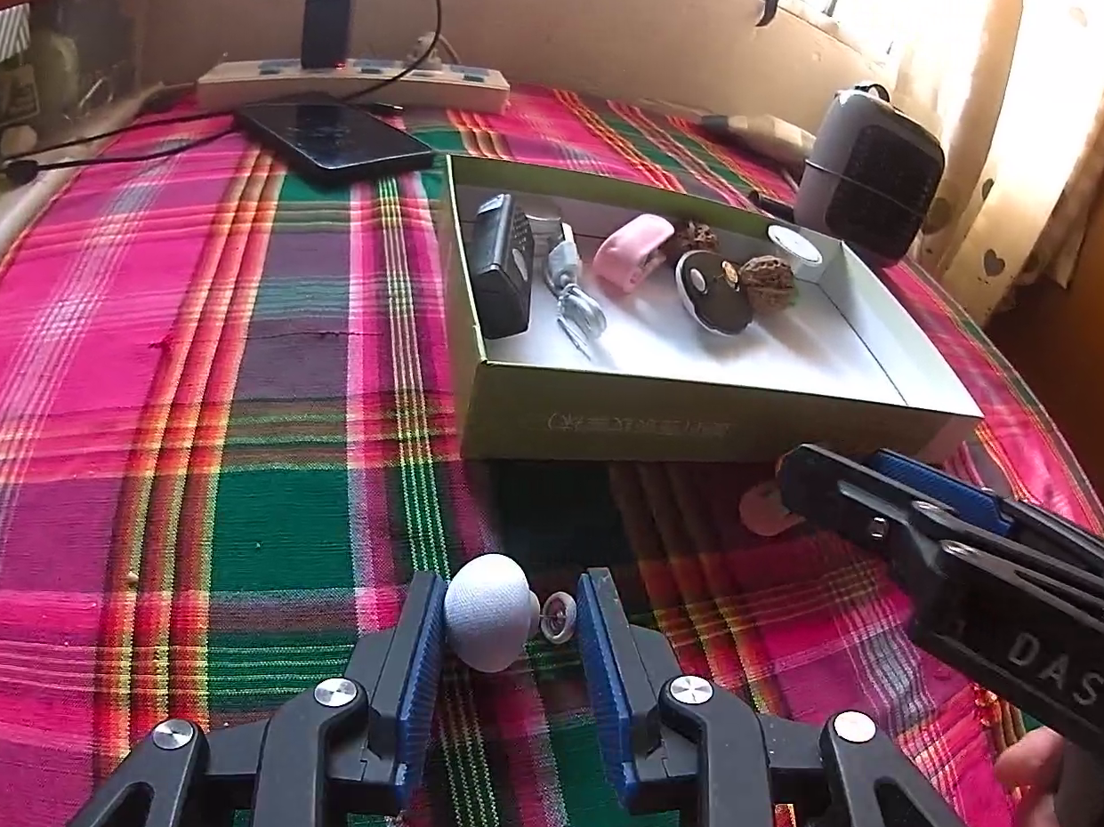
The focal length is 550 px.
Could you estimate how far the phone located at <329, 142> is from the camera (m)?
0.268 metres
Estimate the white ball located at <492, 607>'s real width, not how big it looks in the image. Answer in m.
0.022 metres
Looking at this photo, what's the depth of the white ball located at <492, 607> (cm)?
10.6 centimetres
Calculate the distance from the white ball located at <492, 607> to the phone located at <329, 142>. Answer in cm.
28.2 centimetres
